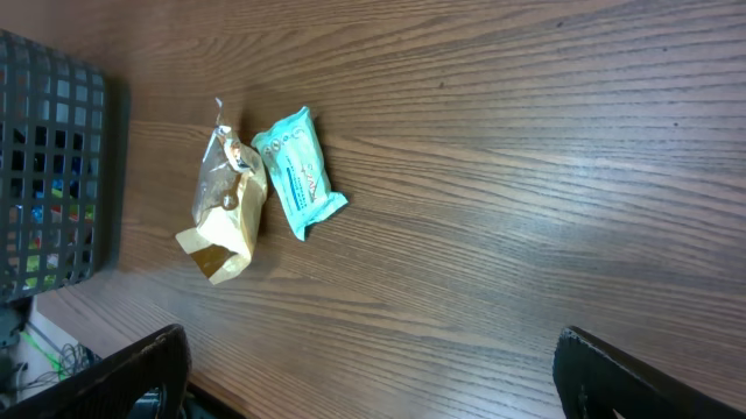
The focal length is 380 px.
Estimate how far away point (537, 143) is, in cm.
31.2
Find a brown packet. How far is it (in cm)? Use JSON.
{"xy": [218, 243], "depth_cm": 41.9}
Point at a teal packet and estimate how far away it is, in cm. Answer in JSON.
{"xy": [286, 144], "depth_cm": 40.7}
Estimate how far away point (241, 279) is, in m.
0.490
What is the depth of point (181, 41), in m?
0.559
